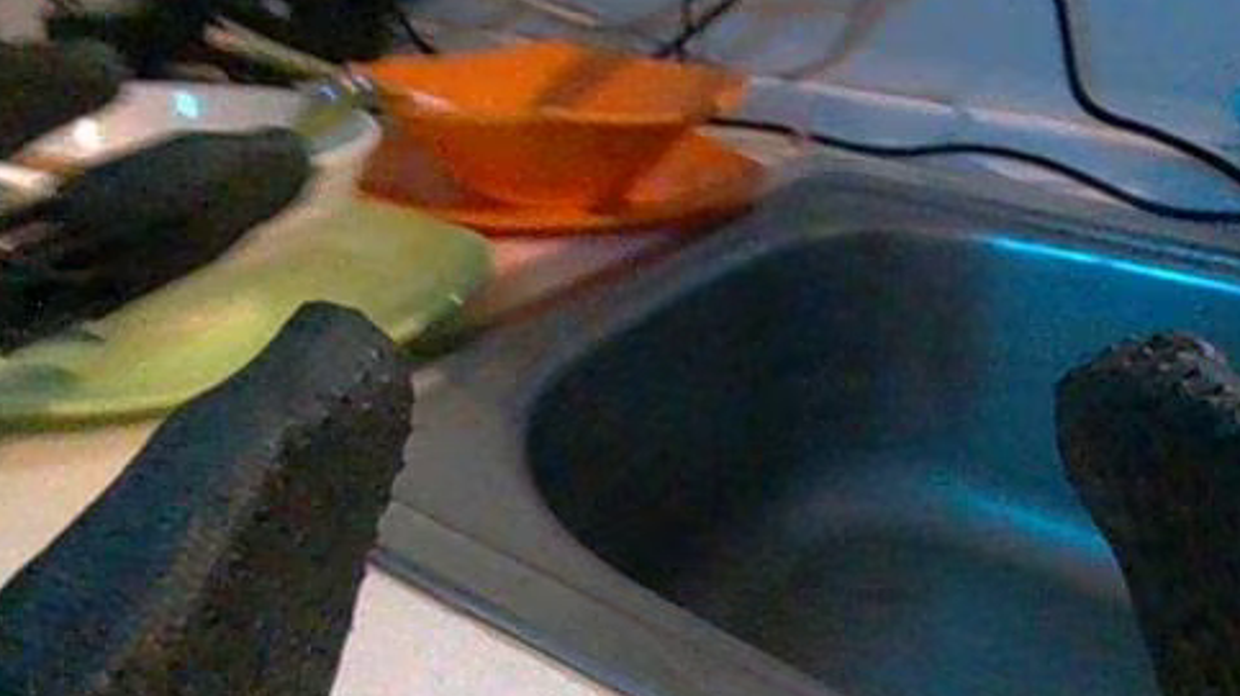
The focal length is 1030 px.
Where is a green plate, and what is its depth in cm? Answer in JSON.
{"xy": [391, 263], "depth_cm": 38.0}
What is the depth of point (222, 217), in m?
0.212
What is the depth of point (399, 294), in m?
0.361
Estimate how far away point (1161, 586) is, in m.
0.085
